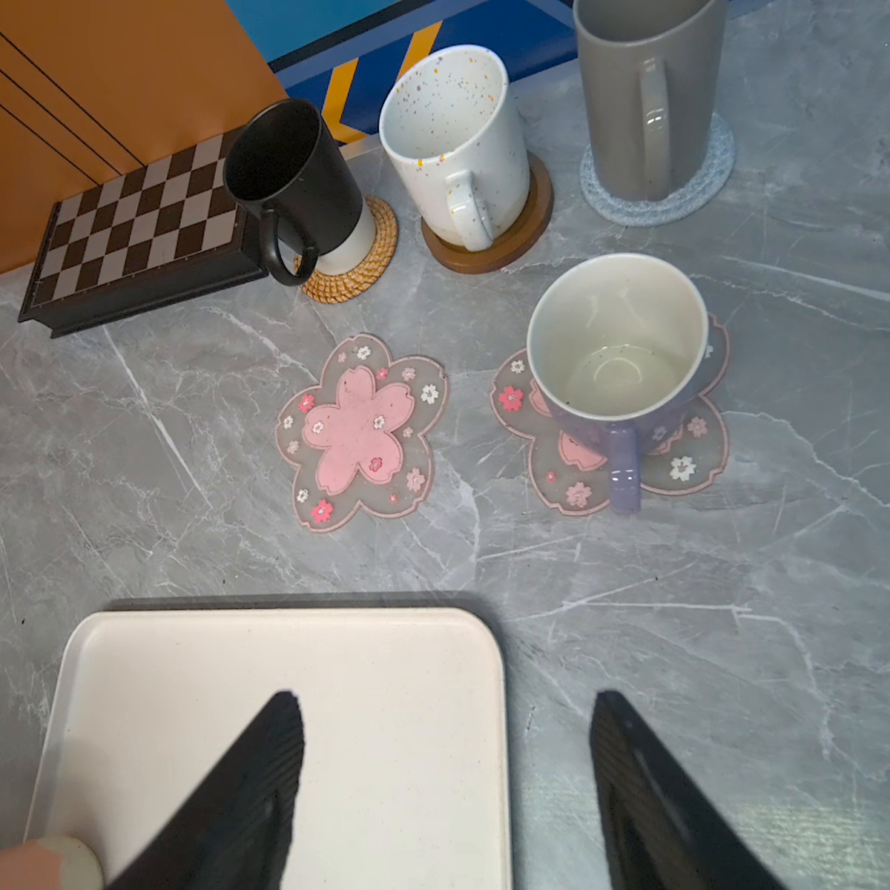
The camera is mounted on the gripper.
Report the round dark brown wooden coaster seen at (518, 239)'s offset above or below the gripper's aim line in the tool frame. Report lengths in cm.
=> 3.8 up
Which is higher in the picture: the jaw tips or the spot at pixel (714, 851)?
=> the jaw tips
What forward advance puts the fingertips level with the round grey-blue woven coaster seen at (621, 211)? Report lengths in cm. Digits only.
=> 33.1
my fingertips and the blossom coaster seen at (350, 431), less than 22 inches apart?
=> yes
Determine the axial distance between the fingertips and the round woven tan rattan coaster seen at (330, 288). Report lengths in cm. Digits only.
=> 39.5
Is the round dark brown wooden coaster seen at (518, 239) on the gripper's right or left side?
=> right
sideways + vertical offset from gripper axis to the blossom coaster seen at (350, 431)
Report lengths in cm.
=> 7.1 left, 9.2 down
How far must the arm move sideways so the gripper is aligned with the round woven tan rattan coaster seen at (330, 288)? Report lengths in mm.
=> 97 left
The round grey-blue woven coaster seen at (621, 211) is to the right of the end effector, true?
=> yes
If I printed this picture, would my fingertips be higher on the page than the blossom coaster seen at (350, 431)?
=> no
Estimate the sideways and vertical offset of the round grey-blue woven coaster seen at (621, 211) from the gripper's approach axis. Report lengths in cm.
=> 13.4 right, 5.7 up
